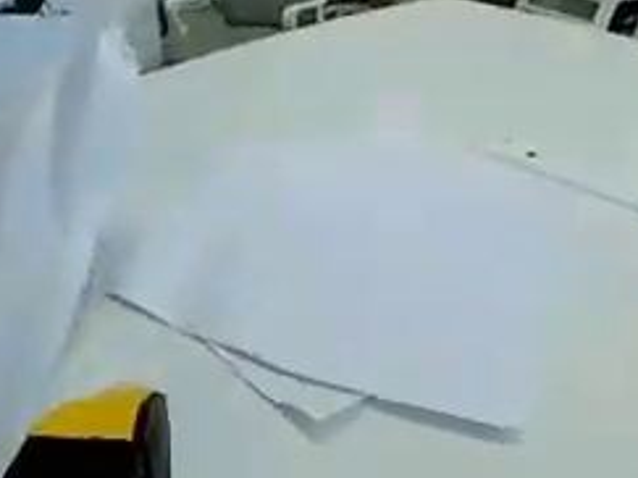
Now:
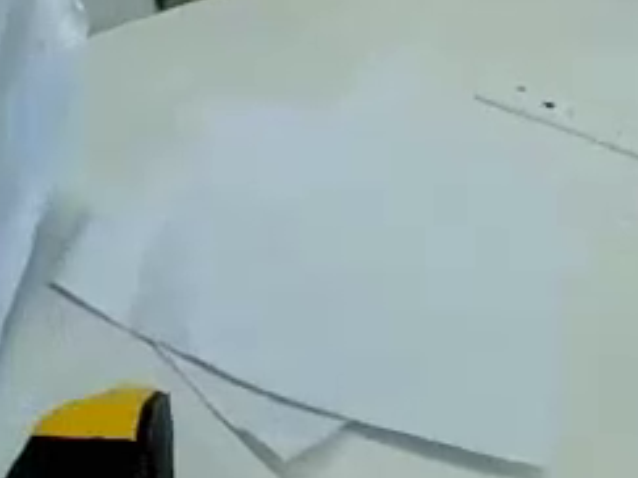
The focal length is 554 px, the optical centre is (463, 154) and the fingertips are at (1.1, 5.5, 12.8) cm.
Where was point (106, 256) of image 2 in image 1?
[157, 266]
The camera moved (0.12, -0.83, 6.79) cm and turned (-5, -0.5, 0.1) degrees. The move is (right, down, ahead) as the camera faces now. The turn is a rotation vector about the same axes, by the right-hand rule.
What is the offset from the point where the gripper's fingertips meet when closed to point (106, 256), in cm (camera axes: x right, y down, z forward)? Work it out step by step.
Same point in image 1: (157, 266)
Lens distortion: too large to triangulate
Depth ≈ 26.7 cm
Right of the camera ≈ -20.5 cm
Down from the camera ≈ 5.8 cm
From the fingertips = (right, down, depth) - fingertips = (-20.5, 5.8, 26.7) - (1.1, 5.5, 12.8) = (-21.6, 0.3, 13.9) cm
Between the fingers? no
